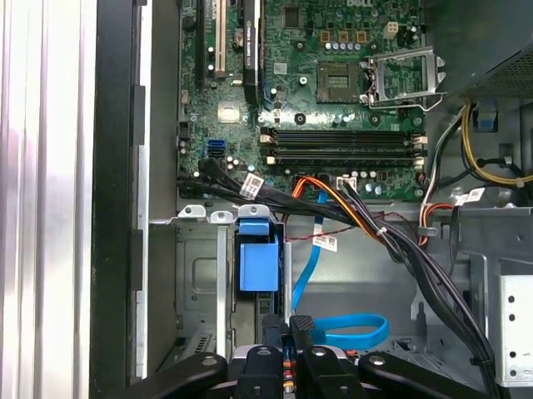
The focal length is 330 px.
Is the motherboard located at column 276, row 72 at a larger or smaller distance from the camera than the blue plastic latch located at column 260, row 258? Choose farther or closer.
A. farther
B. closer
A
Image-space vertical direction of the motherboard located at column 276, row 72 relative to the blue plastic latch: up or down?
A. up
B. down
A
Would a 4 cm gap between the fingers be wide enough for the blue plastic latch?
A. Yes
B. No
A
